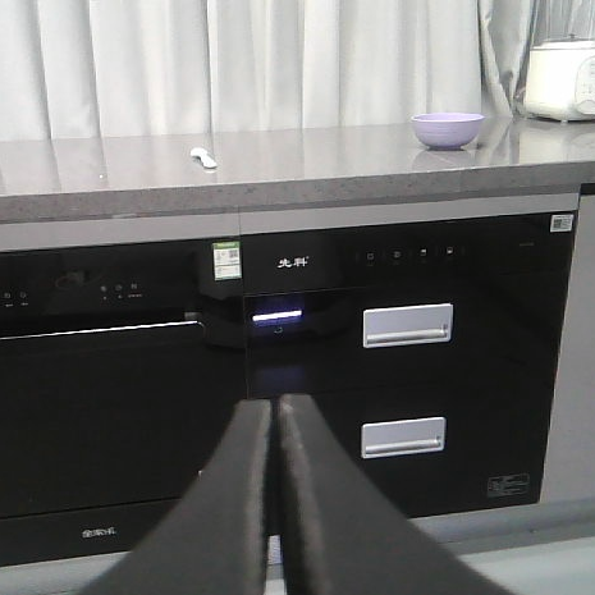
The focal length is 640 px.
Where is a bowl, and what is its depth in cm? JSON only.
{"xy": [442, 131], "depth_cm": 117.7}
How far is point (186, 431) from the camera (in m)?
1.163
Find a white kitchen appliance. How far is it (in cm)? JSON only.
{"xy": [581, 67], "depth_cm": 143.8}
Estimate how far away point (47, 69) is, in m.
1.510
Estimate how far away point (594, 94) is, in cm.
146.3
